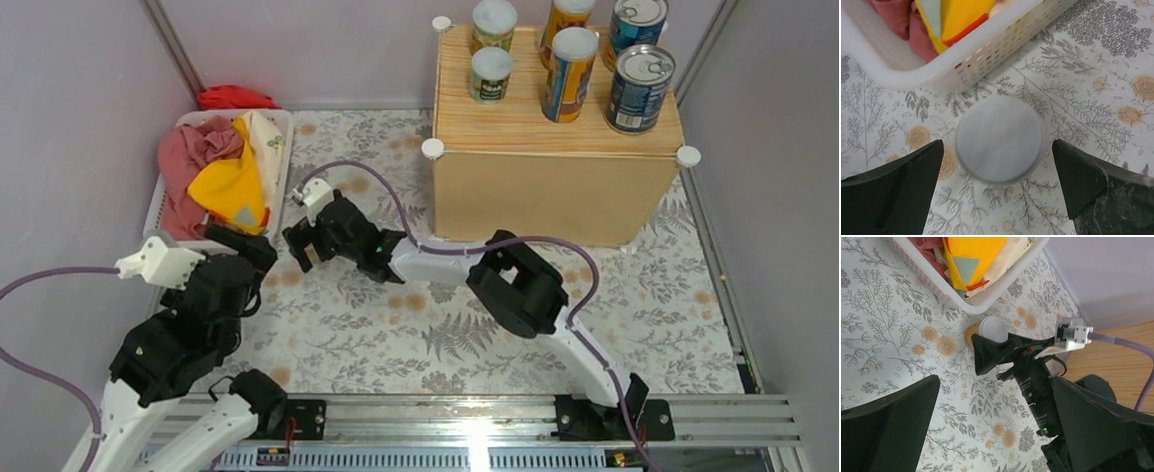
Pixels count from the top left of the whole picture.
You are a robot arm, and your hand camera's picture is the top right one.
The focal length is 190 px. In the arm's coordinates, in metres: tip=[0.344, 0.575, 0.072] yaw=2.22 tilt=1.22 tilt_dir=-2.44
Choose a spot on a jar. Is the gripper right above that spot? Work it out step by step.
Jar: pixel (1000, 138)
Going straight down, the gripper lands at: (998, 143)
Gap right in the image: about 0.003 m
Gap up in the image: about 0.000 m
Image right, in the arm's axes = (cos(yaw), sin(yaw)) = (cos(2.22), sin(2.22)) = (-0.605, 0.797)
Image up, in the arm's axes = (-sin(yaw), cos(yaw)) = (-0.797, -0.605)
Move = gap right * image right + gap up * image up = 0.003 * (-0.605, 0.797) + 0.000 * (-0.797, -0.605) = (-0.002, 0.002) m
Target = tip + move = (0.344, 0.575) + (-0.002, 0.002) = (0.342, 0.577) m
Distance to move = sqrt((-0.002)^2 + 0.002^2) = 0.003 m
Lined up (within 0.02 m)? 0.003 < 0.02, so yes
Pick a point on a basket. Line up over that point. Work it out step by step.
Basket: pixel (1002, 46)
Going straight down, the gripper lands at: (998, 143)
Gap right in the image: about 0.003 m
Gap up in the image: about 0.098 m
Image right, in the arm's axes = (cos(yaw), sin(yaw)) = (cos(2.22), sin(2.22)) = (-0.605, 0.797)
Image up, in the arm's axes = (-sin(yaw), cos(yaw)) = (-0.797, -0.605)
Move = gap right * image right + gap up * image up = 0.003 * (-0.605, 0.797) + 0.098 * (-0.797, -0.605) = (-0.080, -0.057) m
Target = tip + move = (0.344, 0.575) + (-0.080, -0.057) = (0.264, 0.518) m
Distance to move = sqrt((-0.080)^2 + (-0.057)^2) = 0.098 m
Lined up before the move (within 0.02 m)? 0.098 >= 0.02, so no
